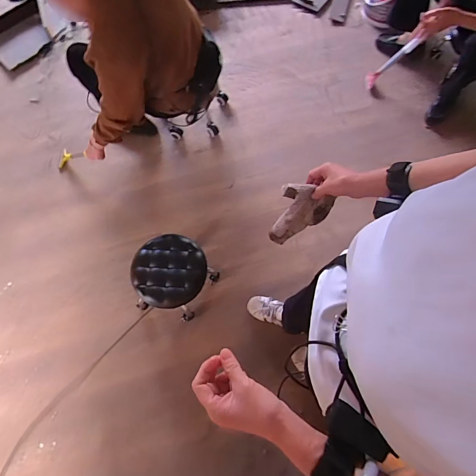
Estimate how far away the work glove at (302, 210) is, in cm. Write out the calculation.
Endpoints: (300, 183), (281, 244)
Physical span ≈ 13.7 cm
Span in pixels = √((300 − 281)² + (244 − 183)²) = 64 px
Focal length ≈ 360 px
Depth = focal length × physical span ÷ span in pixels = 360 × 13.7 ÷ 64 = 77.1 cm
